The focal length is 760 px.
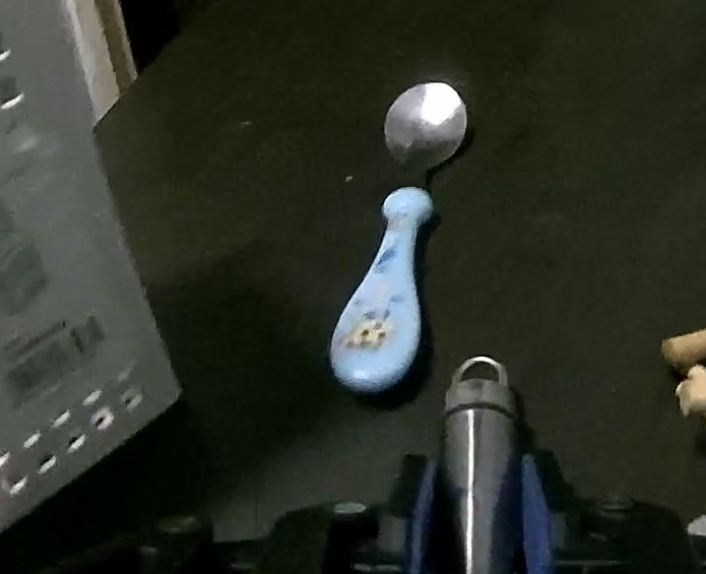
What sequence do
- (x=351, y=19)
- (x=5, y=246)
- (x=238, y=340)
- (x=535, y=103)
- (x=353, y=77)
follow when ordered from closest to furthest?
1. (x=5, y=246)
2. (x=238, y=340)
3. (x=535, y=103)
4. (x=353, y=77)
5. (x=351, y=19)

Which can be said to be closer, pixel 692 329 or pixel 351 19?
pixel 692 329

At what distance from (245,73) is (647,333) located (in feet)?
0.82

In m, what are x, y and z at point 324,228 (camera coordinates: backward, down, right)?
(-0.262, -0.020, -0.010)

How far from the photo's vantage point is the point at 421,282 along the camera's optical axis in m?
0.23

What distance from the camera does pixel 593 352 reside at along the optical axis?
7.93 inches

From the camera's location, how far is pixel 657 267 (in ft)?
0.73

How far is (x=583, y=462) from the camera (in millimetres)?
174

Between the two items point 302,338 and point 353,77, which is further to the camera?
point 353,77

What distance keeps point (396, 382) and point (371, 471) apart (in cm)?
2.6

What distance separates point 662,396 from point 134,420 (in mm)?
139

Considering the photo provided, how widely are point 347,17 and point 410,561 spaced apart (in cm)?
37.1

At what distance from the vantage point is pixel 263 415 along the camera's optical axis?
0.660 ft

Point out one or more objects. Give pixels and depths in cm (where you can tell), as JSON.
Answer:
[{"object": "metal handle", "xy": [476, 484]}, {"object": "table", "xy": [669, 77], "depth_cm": 31.9}, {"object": "spoon", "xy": [398, 260], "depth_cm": 22.3}]

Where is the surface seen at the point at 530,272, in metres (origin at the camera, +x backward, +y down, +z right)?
(-0.230, -0.004, 0.055)

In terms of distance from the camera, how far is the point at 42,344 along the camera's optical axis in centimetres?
16.2

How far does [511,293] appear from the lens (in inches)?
8.81

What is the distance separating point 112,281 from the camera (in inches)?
6.64
